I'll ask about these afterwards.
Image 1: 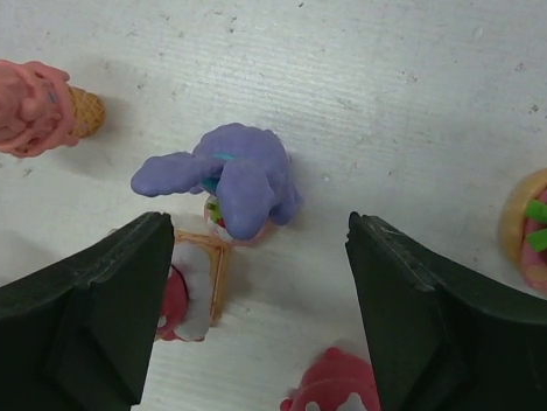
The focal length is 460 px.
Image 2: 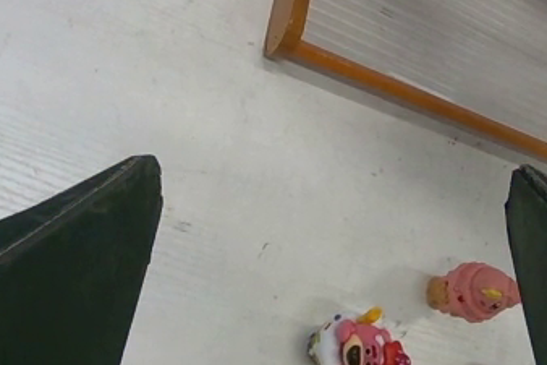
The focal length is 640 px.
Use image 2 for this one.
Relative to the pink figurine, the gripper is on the left.
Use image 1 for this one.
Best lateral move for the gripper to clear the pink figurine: right.
